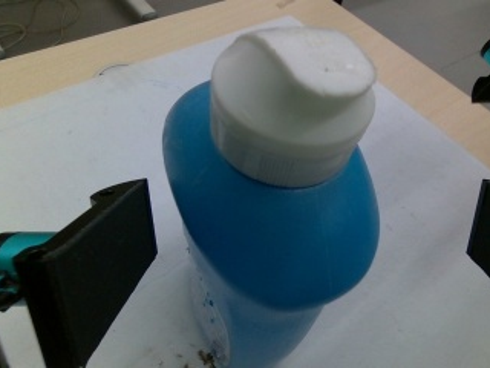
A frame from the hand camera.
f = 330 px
Toward the frosted cap at (x=294, y=75) in the image: is the bottle moved up or down?
A) up
B) down
A
Would the gripper, opening to 0.012 m, be wide enough for the frosted cap at (x=294, y=75)?
A) Yes
B) No
B
